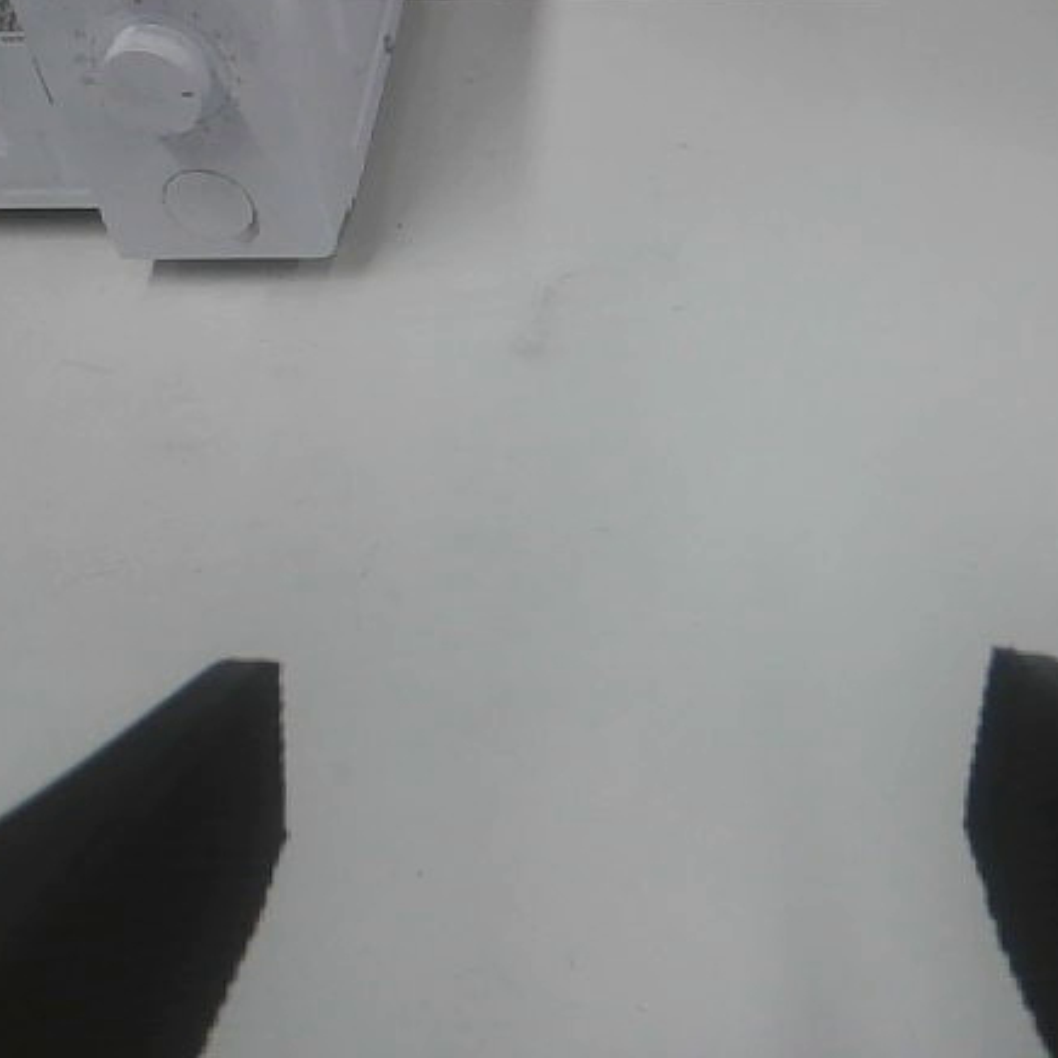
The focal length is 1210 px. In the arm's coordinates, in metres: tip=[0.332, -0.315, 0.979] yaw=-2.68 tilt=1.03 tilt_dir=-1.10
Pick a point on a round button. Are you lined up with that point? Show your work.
Round button: pixel (156, 76)
Spot straight below the gripper: below the picture
Gap right in the picture ≈ -0.163 m
Gap up in the picture ≈ 0.320 m
Picture right, in the arm's axes = (cos(yaw), sin(yaw)) = (cos(-2.68), sin(-2.68)) = (-0.895, -0.445)
Picture up, in the arm's axes = (-sin(yaw), cos(yaw)) = (0.445, -0.895)
Move = gap right × picture right + gap up × picture up = -0.163 × (-0.895, -0.445) + 0.320 × (0.445, -0.895) = (0.288, -0.214) m
Goal = tip + move = (0.332, -0.315) + (0.288, -0.214) = (0.620, -0.529) m
Distance to move = √(0.288² + (-0.214)²) = 0.359 m
Lined up (within 0.02 m)? 0.359 ≥ 0.02, so no
